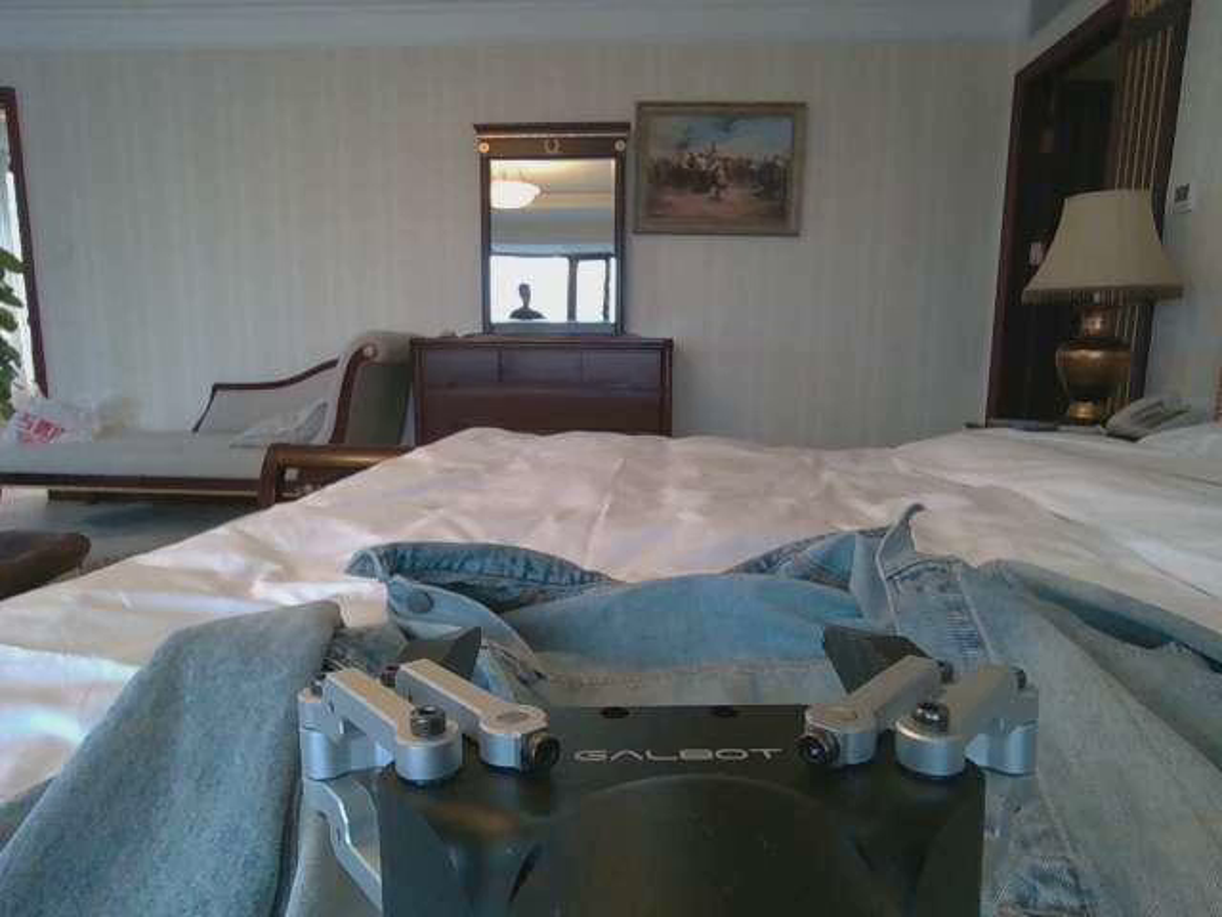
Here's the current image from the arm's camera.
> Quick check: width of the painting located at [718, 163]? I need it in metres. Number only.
0.78
